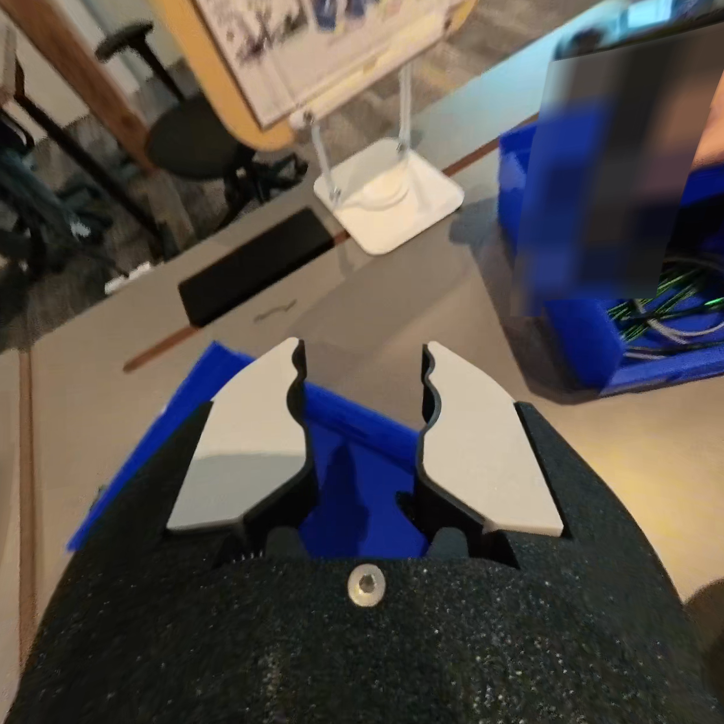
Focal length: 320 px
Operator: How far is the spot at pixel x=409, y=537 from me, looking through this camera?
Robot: 303mm
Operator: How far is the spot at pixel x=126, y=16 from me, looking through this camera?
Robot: 2432mm
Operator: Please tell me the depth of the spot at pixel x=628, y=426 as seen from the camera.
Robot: 299mm
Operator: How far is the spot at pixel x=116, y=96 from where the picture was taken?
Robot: 1756mm
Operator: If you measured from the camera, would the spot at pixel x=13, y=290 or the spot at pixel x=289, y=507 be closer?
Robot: the spot at pixel x=289, y=507
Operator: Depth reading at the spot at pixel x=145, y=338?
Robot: 497mm
